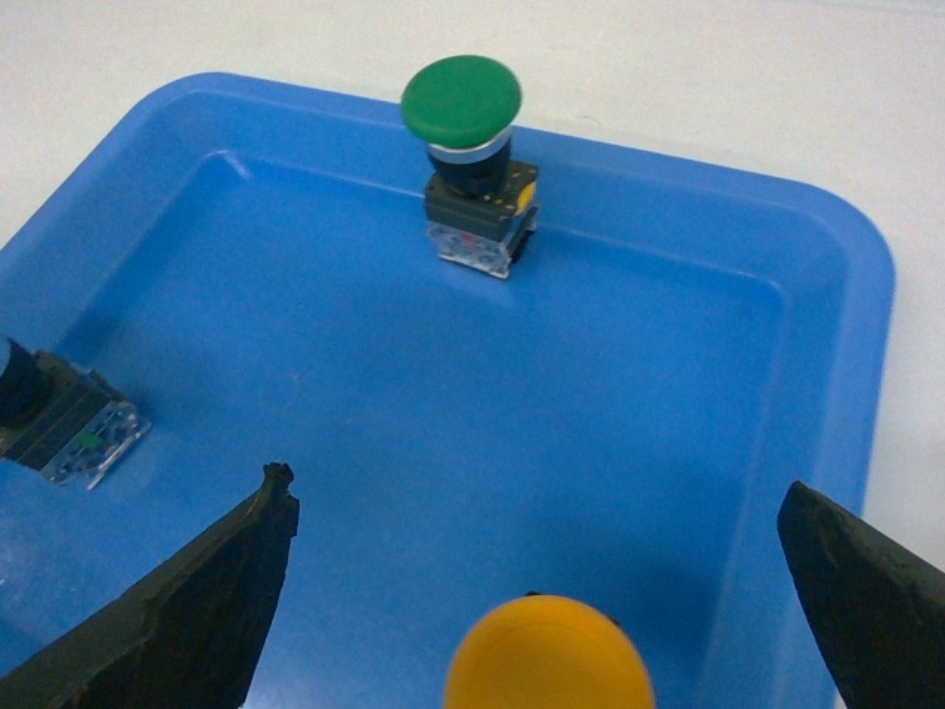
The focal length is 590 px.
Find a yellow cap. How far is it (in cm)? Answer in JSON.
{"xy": [550, 653], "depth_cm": 10.9}
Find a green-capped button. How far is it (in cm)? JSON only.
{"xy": [461, 101], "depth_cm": 18.1}
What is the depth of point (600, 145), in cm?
22.5
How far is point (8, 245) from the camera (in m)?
0.24
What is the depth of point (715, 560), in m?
0.18
